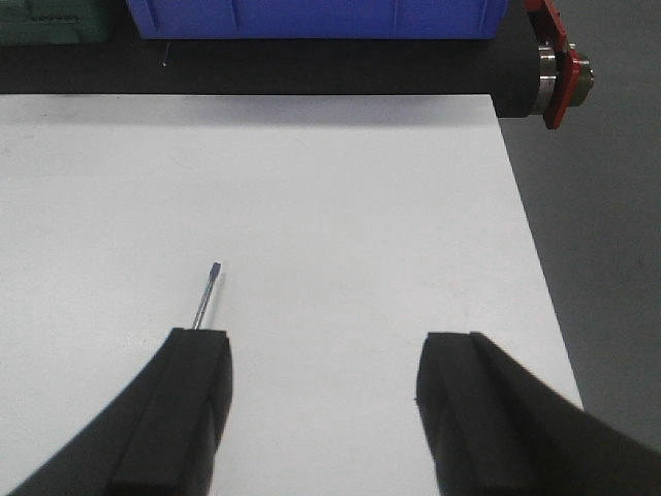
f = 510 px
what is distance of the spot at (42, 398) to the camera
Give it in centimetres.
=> Estimated at 38.3 cm.
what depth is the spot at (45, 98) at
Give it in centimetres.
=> About 64.9 cm.
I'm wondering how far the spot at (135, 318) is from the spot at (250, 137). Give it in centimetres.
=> The distance is about 24.9 cm.
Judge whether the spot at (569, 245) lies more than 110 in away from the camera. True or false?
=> False.
